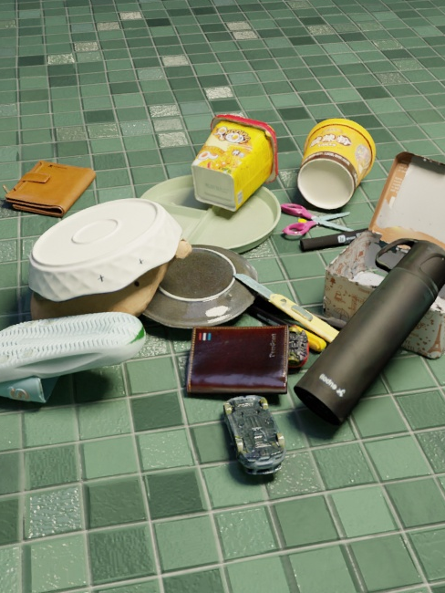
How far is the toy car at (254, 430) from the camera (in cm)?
94.0
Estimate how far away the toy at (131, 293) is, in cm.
107.9
